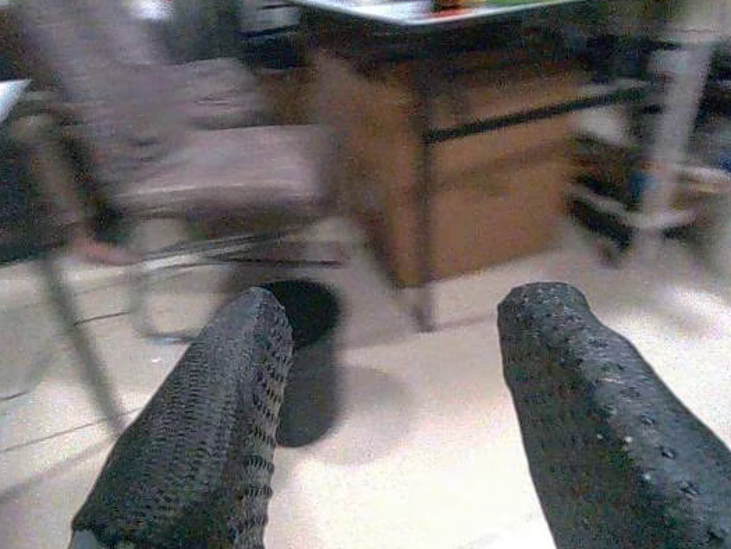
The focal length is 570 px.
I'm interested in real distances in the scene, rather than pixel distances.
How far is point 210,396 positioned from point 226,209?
1.10 m

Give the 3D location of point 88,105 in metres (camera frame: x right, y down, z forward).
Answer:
(-0.535, -0.327, 1.069)

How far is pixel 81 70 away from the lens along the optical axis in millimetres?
1072

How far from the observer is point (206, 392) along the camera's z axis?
2.65 inches

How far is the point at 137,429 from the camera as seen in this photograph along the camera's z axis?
0.212ft

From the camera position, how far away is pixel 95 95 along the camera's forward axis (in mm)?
1095

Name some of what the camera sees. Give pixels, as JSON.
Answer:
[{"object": "dark bin", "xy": [301, 354]}]

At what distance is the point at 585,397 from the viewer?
70mm

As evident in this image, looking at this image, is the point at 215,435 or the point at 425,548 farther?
the point at 425,548

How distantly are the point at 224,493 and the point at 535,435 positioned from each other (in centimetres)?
4.9

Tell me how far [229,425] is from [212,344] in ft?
0.05

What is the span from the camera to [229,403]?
66 millimetres

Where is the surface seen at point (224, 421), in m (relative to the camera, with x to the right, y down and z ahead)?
(-0.016, 0.017, 0.064)

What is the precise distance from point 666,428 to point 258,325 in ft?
0.18

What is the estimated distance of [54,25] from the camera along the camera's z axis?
1037mm

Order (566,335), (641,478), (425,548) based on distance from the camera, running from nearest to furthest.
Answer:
(641,478) → (566,335) → (425,548)

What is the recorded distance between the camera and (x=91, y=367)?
1.01 meters

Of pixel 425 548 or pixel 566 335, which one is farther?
pixel 425 548
